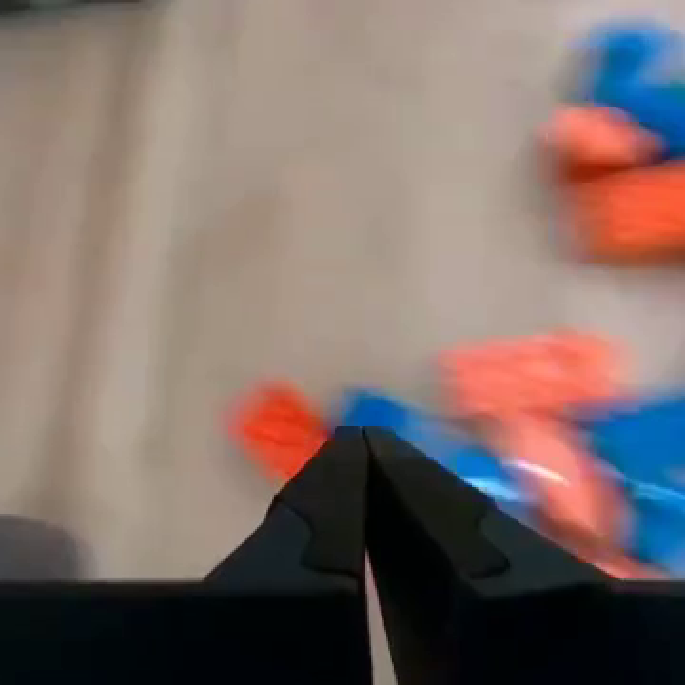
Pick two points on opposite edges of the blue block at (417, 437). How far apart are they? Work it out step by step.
True span ≈ 8.1 cm
Opposite edges: (344, 398), (524, 493)
Apparent span = √((524 − 344)² + (493 − 398)²) = 204 px
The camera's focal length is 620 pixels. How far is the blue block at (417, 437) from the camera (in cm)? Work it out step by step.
Distance = focal length × true span ÷ apparent span = 620 × 8.1 ÷ 204 = 24.6 cm
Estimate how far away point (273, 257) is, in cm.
32.4
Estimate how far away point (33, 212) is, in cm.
36.1
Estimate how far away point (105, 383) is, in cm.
31.6
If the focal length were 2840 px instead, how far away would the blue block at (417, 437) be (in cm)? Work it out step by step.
Distance = focal length × true span ÷ apparent span = 2840 × 8.1 ÷ 204 = 112.8 cm
